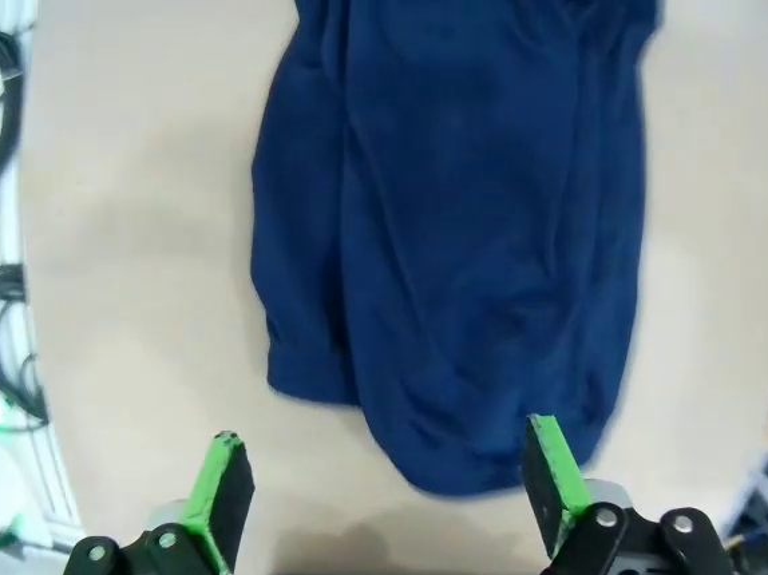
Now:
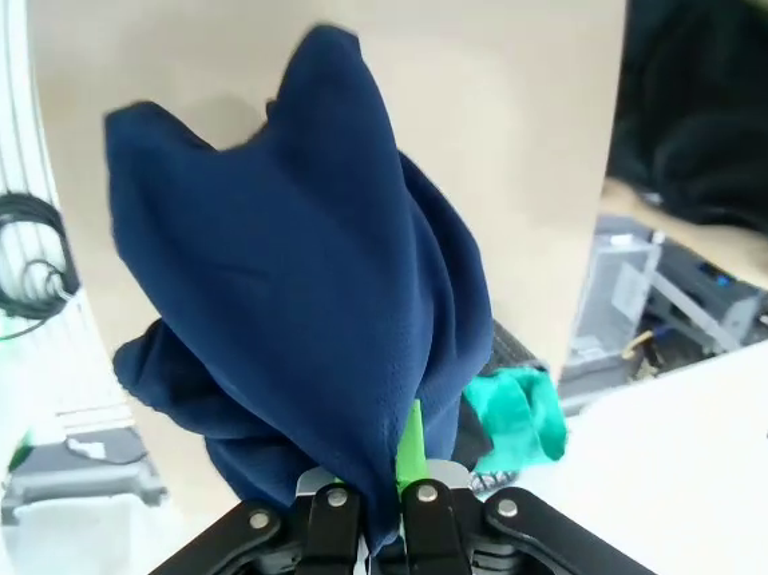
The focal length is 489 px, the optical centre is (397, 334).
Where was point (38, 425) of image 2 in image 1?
[27, 518]
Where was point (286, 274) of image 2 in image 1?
moved
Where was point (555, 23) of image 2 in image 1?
[763, 194]
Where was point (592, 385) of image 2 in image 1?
out of view
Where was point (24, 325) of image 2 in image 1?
[23, 421]
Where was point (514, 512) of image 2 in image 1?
on the gripper
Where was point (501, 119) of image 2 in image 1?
[669, 333]
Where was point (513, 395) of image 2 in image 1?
out of view
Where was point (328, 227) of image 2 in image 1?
moved
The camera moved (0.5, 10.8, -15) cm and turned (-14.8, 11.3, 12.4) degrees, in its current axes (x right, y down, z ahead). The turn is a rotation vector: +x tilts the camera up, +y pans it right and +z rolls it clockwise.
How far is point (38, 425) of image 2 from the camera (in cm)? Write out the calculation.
In image 1: (27, 518)
Lens distortion: too large to triangulate
Depth by eye ≈ 61.2 cm
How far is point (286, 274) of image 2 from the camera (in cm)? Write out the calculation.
In image 1: it moved, so can't triangulate
Depth by eye ≈ 12.7 cm
